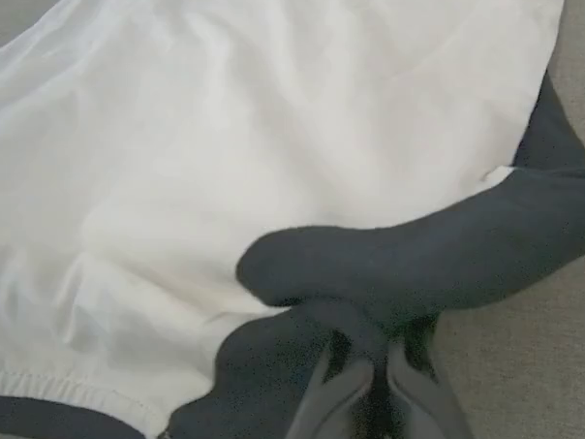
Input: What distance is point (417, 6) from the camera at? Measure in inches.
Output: 12.5 inches
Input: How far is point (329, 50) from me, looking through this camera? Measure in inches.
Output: 11.8 inches
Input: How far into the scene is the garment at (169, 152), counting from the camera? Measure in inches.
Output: 10.8 inches
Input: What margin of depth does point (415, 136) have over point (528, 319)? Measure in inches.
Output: 2.3 inches
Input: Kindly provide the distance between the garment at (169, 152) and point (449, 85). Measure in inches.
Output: 6.2 inches
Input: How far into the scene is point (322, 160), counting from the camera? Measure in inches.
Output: 9.6 inches
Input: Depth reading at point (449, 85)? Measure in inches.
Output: 10.3 inches
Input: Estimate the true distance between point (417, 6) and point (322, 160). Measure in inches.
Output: 6.0 inches
